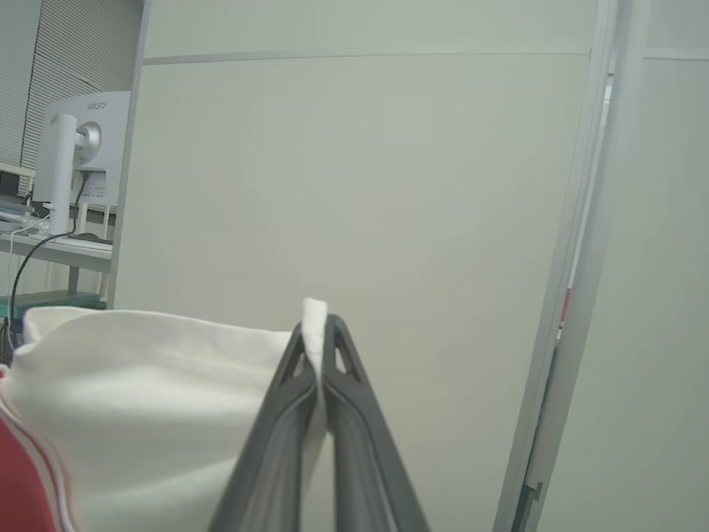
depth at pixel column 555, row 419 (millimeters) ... 616
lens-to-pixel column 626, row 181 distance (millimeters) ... 586
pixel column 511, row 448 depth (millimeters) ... 632
